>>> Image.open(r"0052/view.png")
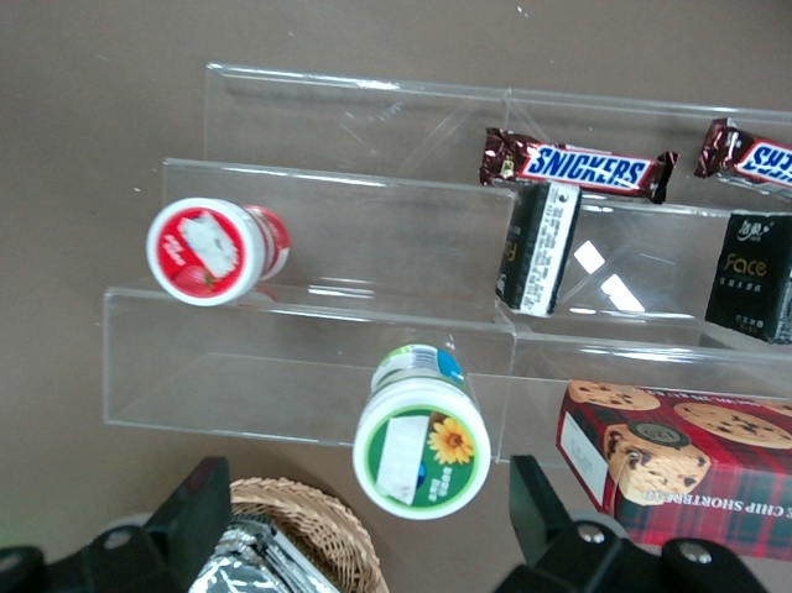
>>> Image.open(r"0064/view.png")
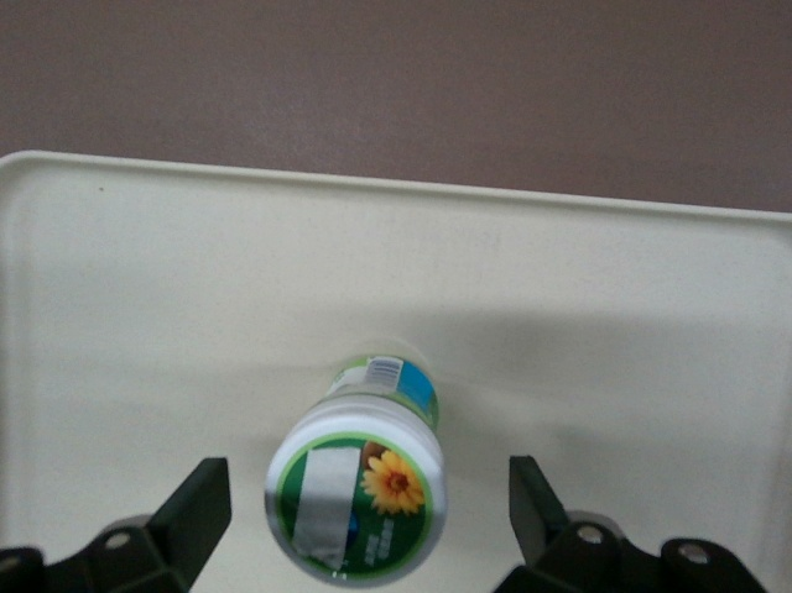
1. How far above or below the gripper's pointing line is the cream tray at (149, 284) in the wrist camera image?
up by 5.0 centimetres
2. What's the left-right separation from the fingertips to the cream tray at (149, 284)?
left by 11.1 centimetres
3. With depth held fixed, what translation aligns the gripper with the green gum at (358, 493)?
left by 0.3 centimetres, down by 0.4 centimetres
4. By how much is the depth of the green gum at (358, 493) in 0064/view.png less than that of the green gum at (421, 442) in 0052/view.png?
4.1 centimetres
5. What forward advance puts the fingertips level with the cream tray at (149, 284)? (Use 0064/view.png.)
7.8 centimetres
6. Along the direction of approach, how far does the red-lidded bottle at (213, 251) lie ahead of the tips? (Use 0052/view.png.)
9.2 centimetres
